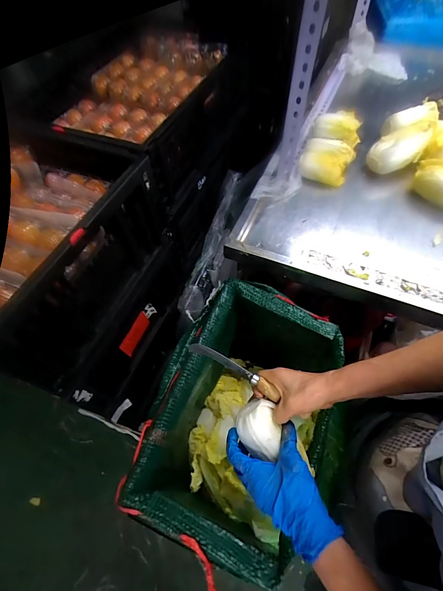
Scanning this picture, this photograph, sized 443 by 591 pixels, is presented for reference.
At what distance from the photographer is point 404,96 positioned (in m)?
0.889

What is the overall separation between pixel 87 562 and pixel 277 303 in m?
1.147

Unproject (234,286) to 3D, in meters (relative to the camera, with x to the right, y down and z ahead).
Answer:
(0.024, -0.018, 0.557)

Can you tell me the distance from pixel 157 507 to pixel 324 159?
726 millimetres

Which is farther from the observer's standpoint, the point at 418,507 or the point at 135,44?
the point at 135,44

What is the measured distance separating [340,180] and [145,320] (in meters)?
0.566

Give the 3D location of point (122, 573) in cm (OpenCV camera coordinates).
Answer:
(-32.8, 92.3, 96.6)

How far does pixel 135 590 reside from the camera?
0.941m

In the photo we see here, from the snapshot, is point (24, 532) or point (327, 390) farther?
point (24, 532)

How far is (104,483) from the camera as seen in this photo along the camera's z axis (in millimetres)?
1095

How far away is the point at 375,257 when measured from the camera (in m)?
0.570

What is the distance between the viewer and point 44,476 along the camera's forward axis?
3.707ft

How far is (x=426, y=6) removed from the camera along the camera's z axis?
869 millimetres

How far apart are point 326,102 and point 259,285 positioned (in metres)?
0.616

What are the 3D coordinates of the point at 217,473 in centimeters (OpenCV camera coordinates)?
(-0.9, 37.8, 61.9)

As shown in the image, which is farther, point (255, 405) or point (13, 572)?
point (13, 572)

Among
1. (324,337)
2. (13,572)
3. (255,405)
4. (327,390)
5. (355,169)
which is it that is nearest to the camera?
(327,390)

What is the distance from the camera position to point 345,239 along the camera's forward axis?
602mm

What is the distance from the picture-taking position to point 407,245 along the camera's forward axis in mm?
594

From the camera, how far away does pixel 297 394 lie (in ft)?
1.271

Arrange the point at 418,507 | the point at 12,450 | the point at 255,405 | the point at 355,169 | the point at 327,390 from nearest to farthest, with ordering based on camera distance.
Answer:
the point at 418,507 → the point at 327,390 → the point at 255,405 → the point at 355,169 → the point at 12,450

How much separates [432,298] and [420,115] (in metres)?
0.461

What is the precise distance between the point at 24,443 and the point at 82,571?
0.523 metres
